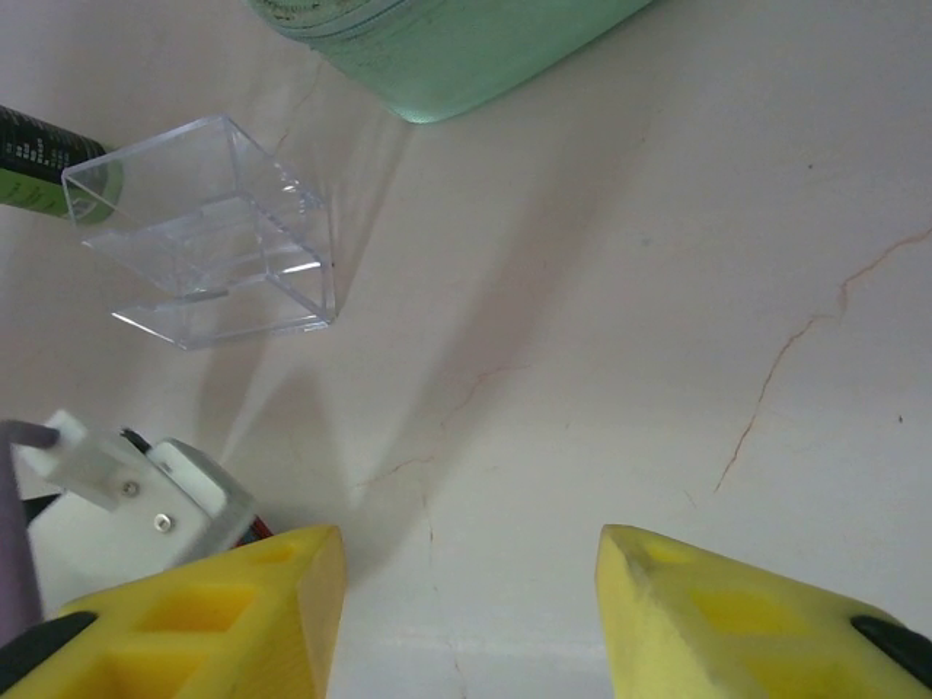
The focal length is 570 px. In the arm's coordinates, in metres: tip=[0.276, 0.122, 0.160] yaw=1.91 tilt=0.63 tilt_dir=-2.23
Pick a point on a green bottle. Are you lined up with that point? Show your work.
Green bottle: at (37, 149)
Spot straight below the gripper: (603, 450)
Offset right in the image: about -0.279 m
Offset up in the image: about 0.146 m
Image right, in the arm's axes = (cos(yaw), sin(yaw)) = (cos(1.91), sin(1.91)) = (-0.333, 0.943)
Image up, in the arm's axes = (-sin(yaw), cos(yaw)) = (-0.943, -0.333)
Move = offset right * image right + offset up * image up = -0.279 * (-0.333, 0.943) + 0.146 * (-0.943, -0.333) = (-0.045, -0.312) m
New position = tip + move = (0.276, 0.122) + (-0.045, -0.312) = (0.231, -0.190) m
Distance to move = sqrt((-0.045)^2 + (-0.312)^2) = 0.315 m
Lined up (within 0.02 m)? 0.315 >= 0.02, so no
